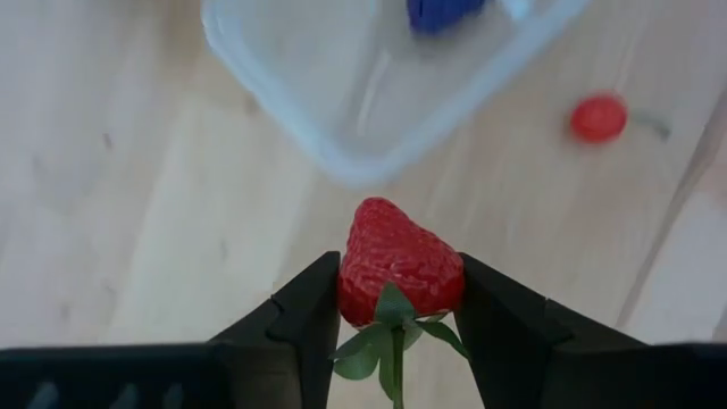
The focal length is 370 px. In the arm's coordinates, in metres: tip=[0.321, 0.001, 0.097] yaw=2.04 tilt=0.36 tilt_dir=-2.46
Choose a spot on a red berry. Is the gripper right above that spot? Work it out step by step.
Red berry: pixel (398, 253)
Spot straight below the gripper: (400, 271)
Error right in the picture: about 0.000 m
Error up in the picture: about 0.008 m
Picture right, in the arm's axes = (cos(yaw), sin(yaw)) = (cos(2.04), sin(2.04)) = (-0.452, 0.892)
Picture up, in the arm's axes = (-sin(yaw), cos(yaw)) = (-0.892, -0.452)
Move = error right * picture right + error up * picture up = 0.000 * (-0.452, 0.892) + 0.008 * (-0.892, -0.452) = (-0.007, -0.004) m
Target = tip + move = (0.321, 0.001) + (-0.007, -0.004) = (0.314, -0.003) m
Length of the move = sqrt((-0.007)^2 + (-0.004)^2) = 0.008 m
Lined up (within 0.02 m)? 0.008 < 0.02, so yes
